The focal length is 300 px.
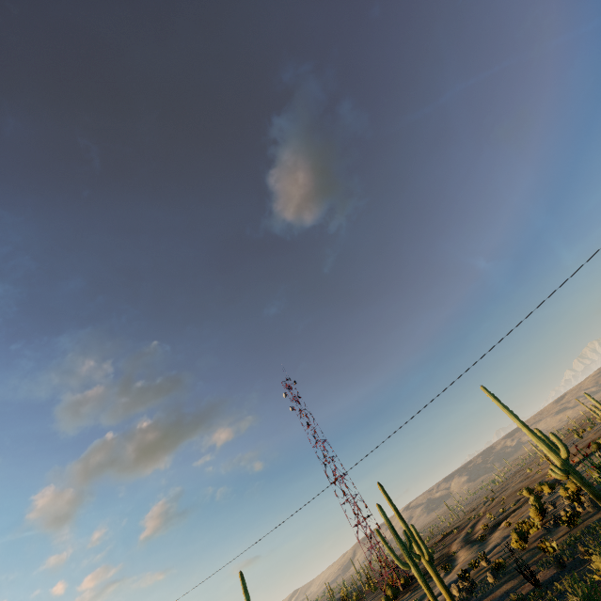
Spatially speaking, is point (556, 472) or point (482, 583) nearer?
point (556, 472)

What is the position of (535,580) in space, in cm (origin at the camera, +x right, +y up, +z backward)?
(1433, -1700, -1831)

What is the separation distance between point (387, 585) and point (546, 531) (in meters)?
60.0

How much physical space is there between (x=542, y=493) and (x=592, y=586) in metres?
70.6

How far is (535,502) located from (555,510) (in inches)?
483

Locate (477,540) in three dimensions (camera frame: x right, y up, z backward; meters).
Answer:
(36.53, -49.26, -62.01)

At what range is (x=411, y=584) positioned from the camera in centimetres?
6275

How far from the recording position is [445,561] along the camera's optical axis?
204ft

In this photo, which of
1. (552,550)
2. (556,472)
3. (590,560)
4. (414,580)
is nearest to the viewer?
(590,560)

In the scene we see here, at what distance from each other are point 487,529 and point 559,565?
60900 mm

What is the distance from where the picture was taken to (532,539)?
30330mm

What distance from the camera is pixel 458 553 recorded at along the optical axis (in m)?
60.3

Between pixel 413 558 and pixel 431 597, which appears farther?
pixel 413 558

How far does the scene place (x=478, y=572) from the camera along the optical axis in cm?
3203

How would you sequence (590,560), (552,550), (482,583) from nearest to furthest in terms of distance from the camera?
(590,560)
(552,550)
(482,583)

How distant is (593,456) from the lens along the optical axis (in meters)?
61.7

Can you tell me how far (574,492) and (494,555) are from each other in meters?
12.1

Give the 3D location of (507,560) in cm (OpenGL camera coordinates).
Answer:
(1980, -2472, -2874)

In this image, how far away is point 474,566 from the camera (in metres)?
34.9

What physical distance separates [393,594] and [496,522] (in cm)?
2856

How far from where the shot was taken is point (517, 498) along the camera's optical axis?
7979 centimetres

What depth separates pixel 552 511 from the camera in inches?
1526

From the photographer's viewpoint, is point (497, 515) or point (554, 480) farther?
point (497, 515)
